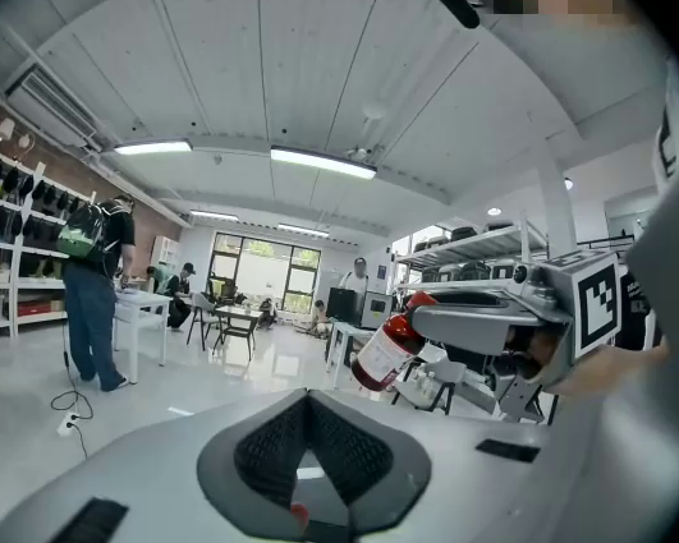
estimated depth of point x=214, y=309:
233 centimeters
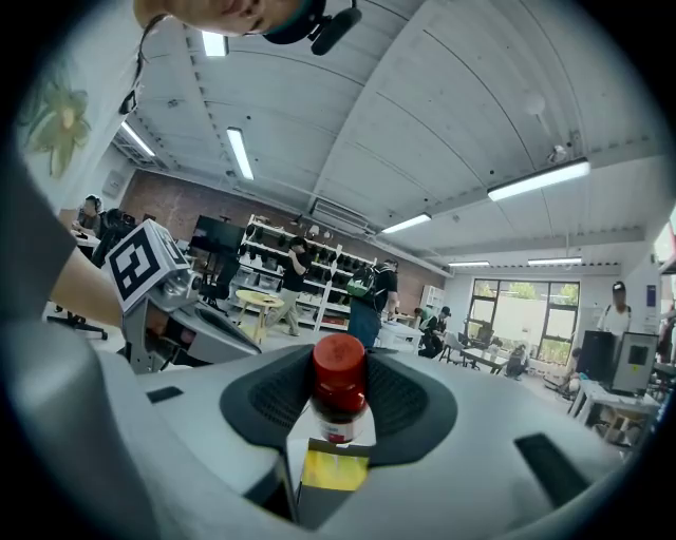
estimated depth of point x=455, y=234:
311 centimeters
